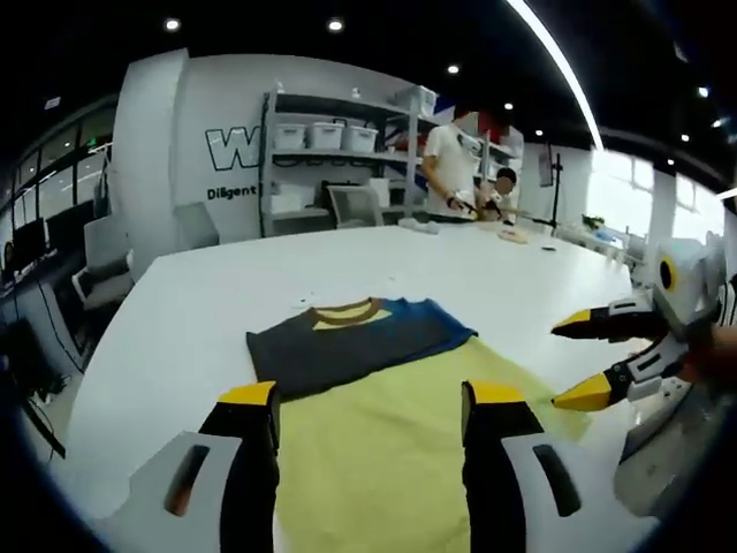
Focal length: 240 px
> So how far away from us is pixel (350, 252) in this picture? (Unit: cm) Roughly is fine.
About 79 cm from the camera.
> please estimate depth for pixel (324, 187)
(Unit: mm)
I'd say 2596 mm.
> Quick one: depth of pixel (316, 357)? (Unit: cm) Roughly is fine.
31 cm from the camera.
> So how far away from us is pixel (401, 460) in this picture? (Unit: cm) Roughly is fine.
Roughly 18 cm from the viewpoint.
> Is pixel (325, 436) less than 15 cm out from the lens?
No.
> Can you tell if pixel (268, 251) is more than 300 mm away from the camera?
Yes.
